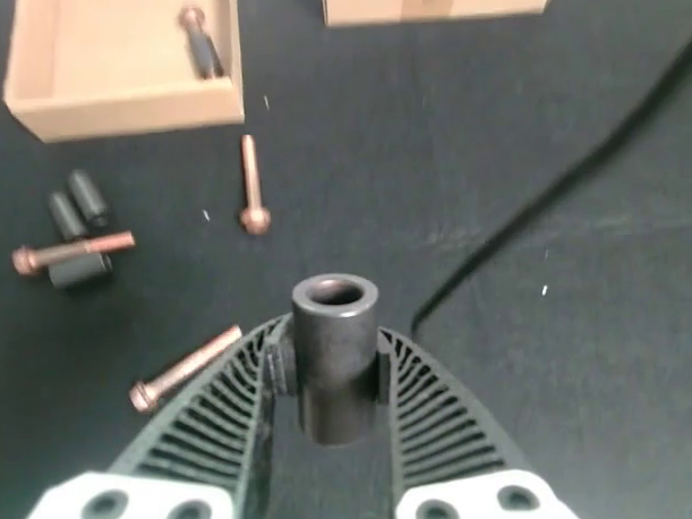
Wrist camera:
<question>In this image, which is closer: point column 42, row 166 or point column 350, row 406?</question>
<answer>point column 350, row 406</answer>
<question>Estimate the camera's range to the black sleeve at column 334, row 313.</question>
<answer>112 mm</answer>
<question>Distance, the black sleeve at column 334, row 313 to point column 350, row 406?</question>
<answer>26 mm</answer>
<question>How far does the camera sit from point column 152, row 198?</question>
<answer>372 mm</answer>
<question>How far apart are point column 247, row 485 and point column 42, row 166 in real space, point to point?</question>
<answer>385 mm</answer>
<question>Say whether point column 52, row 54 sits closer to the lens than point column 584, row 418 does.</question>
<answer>no</answer>
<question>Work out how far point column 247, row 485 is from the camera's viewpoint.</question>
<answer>83 mm</answer>
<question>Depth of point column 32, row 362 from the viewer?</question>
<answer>341 mm</answer>
